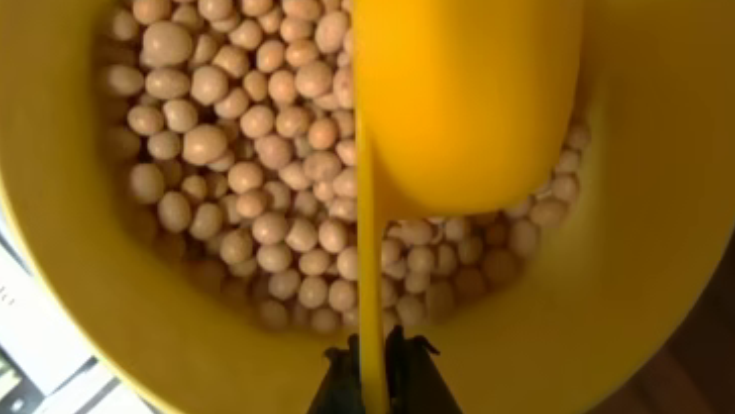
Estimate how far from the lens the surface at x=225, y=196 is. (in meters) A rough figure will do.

0.15 meters.

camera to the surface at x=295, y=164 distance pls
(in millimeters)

154 millimeters from the camera.

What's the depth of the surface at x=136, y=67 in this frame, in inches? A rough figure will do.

It's roughly 6 inches from the lens.

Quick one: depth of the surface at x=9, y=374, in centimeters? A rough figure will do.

Roughly 15 centimeters.

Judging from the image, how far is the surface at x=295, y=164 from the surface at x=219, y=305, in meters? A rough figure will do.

My estimate is 0.04 meters.

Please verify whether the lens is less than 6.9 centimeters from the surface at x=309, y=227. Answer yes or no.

No

